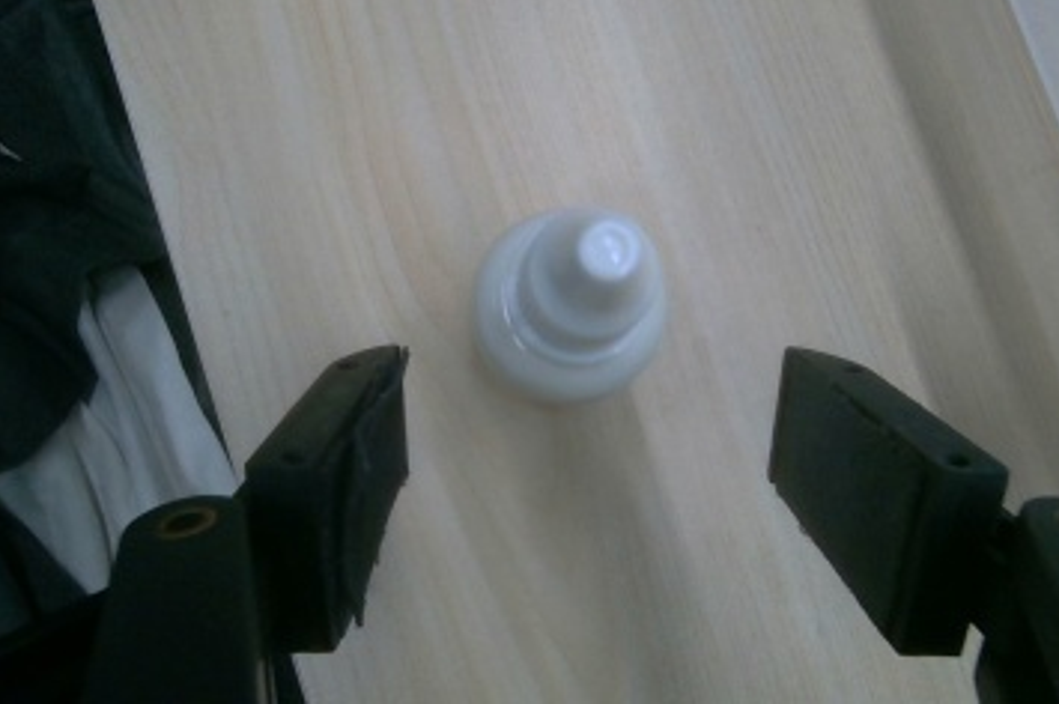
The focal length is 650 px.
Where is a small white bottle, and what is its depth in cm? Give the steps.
Location: (568, 293)
Endpoints: (475, 305), (666, 305)
Span in pixels = 666 - 475 = 191 px
Real span ≈ 4.3 cm
Distance from the camera = focal length × real span / span in pixels = 650 × 4.3 / 191 = 14.6 cm
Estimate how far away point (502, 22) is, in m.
0.15
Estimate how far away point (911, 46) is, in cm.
15.1
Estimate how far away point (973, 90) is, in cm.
15.2
